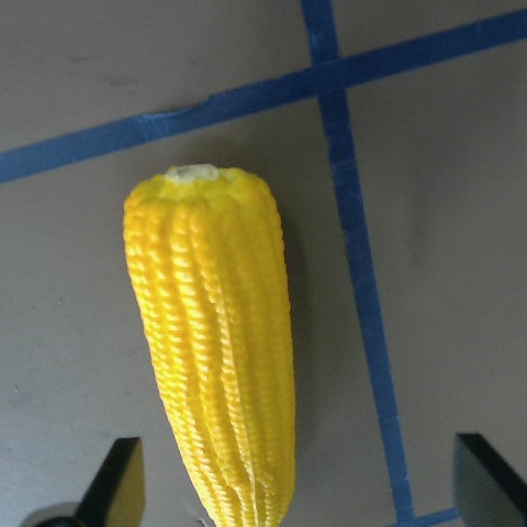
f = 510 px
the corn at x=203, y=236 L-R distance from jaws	Left by 3 cm.
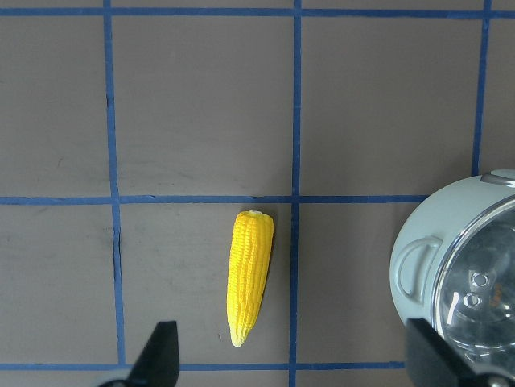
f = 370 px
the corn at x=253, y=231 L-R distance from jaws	Left by 2 cm.
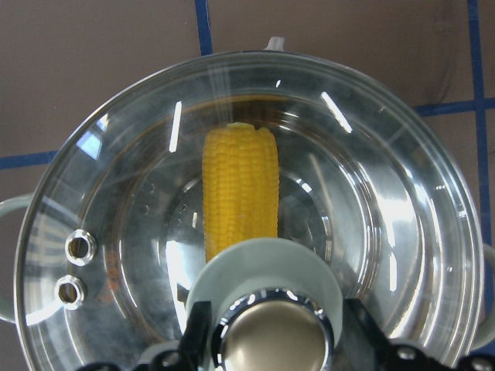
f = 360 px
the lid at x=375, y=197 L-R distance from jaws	Right by 7 cm.
